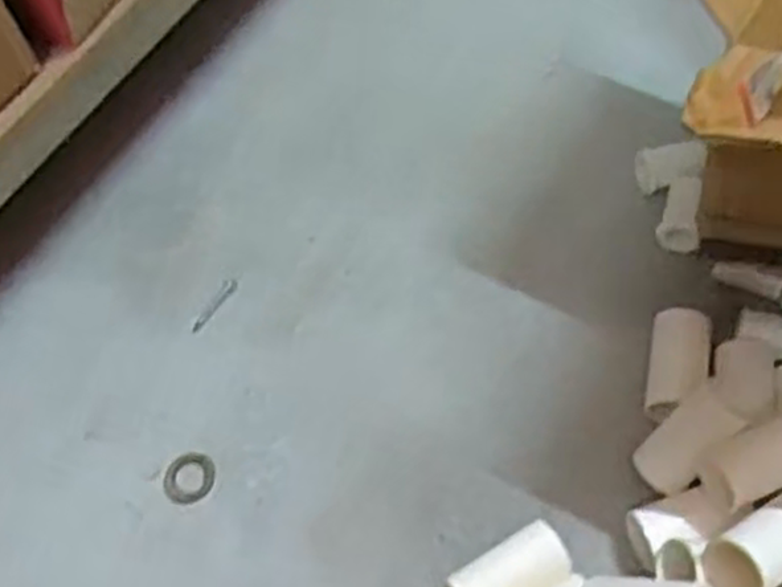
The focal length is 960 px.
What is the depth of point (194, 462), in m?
0.49
